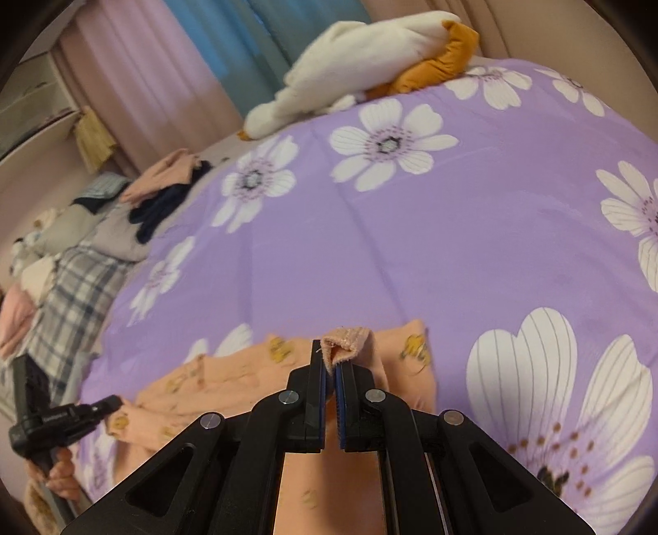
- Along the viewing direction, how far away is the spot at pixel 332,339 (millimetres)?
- 114 mm
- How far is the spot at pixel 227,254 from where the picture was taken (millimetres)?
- 403 mm
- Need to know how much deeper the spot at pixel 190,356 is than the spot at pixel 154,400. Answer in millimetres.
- 51 mm
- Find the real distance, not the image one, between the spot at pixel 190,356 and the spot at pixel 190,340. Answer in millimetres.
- 30 mm
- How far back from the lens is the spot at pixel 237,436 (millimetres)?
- 64 mm
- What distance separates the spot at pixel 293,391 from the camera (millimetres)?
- 81 mm
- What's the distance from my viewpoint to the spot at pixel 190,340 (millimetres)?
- 303 mm
